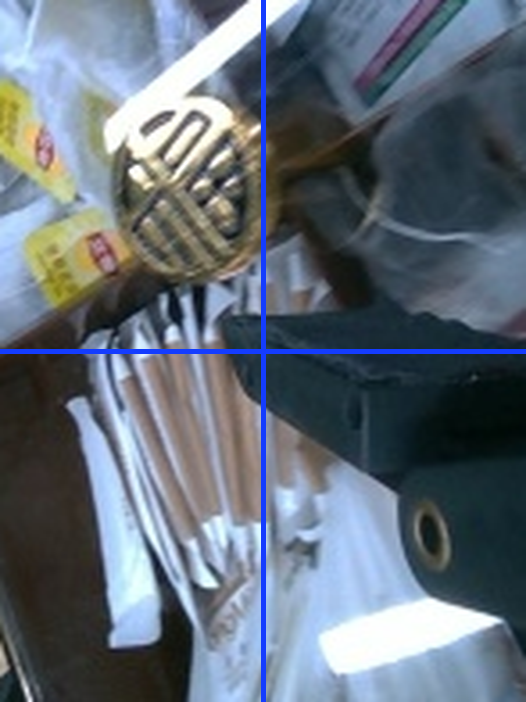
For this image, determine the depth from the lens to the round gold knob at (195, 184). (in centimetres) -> 13.0 centimeters
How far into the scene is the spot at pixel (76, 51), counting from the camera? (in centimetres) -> 17.8 centimeters
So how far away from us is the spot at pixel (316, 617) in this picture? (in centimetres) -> 17.4 centimeters
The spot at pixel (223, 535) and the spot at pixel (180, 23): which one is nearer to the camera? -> the spot at pixel (180, 23)
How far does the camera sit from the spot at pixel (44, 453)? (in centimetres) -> 23.7 centimeters
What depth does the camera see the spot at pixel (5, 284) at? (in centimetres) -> 22.0 centimeters
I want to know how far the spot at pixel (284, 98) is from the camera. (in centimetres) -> 16.1 centimeters
